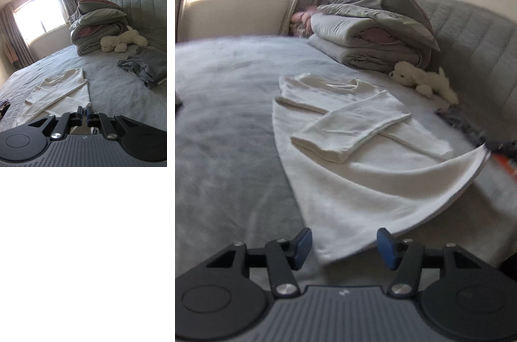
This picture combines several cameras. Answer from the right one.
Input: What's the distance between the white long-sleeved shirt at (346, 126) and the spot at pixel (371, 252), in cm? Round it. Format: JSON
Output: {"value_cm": 22}
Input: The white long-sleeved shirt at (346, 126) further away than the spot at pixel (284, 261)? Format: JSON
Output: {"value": true}
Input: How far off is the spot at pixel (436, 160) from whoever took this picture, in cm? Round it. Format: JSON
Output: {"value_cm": 34}
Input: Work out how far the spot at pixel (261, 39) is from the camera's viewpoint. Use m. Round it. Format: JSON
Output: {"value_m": 1.06}
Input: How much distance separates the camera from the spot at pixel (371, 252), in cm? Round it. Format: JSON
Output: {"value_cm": 17}
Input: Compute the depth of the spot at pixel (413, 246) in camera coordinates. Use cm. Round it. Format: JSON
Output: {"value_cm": 9}
